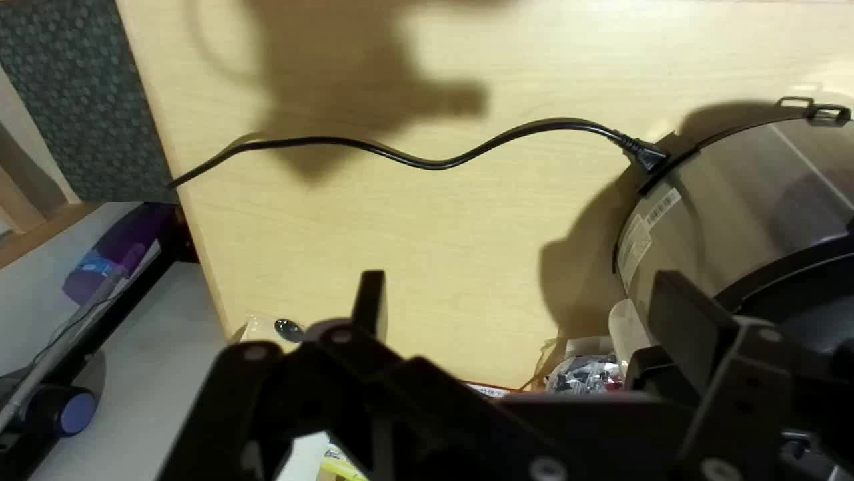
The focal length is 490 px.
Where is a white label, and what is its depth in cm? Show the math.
Location: (671, 198)
Edge pixels: (646, 222), (677, 191)
Apparent size = √((677 - 646)² + (222 - 191)²) = 44 px
Actual size ≈ 3.6 cm
Depth = focal length · actual size / apparent size = 490 · 3.6 / 44 = 40.1 cm
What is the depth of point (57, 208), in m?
1.057
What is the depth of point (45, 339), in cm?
116.6
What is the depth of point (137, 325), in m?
1.309
